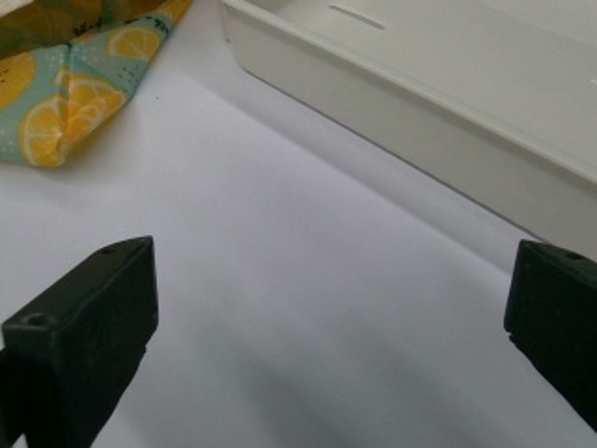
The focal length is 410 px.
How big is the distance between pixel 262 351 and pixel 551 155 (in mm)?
107

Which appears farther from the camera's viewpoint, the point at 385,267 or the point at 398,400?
the point at 385,267

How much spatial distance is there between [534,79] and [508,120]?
3.3 cm

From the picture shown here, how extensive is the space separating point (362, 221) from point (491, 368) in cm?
6.4

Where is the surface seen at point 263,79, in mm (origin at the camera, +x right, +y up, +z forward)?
(-16, 68, 191)

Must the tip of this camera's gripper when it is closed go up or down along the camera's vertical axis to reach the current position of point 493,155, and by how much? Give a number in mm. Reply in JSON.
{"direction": "up", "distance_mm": 29}

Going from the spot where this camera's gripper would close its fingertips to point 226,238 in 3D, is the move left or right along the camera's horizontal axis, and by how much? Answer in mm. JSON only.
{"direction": "left", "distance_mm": 33}

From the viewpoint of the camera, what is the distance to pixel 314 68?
161mm

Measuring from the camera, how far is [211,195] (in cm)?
16.0

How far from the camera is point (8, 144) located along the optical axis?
0.147 meters

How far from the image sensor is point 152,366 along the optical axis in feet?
0.414

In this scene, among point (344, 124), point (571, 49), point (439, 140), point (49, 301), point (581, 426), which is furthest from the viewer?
point (571, 49)

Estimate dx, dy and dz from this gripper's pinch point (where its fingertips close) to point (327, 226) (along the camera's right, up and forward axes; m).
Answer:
(0.004, 0.005, 0.040)

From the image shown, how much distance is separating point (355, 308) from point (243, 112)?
0.332 ft

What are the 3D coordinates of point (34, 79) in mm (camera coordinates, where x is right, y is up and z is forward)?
(-104, 57, 156)

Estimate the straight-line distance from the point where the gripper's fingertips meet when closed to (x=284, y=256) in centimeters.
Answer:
3.6

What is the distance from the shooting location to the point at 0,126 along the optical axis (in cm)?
14.6

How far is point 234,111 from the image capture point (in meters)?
0.183

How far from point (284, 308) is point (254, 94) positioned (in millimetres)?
105

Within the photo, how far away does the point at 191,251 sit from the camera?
5.79 inches

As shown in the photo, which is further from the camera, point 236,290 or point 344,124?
point 344,124

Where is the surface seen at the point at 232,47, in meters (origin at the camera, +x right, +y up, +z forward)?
(-0.031, 0.083, 0.190)

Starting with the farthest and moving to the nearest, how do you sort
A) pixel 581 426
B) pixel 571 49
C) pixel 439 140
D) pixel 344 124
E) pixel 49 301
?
pixel 571 49 → pixel 344 124 → pixel 439 140 → pixel 581 426 → pixel 49 301

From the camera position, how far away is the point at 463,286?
0.462ft

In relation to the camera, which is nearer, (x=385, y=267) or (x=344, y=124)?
(x=385, y=267)

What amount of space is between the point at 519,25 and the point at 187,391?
237mm

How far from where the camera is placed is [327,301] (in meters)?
0.138
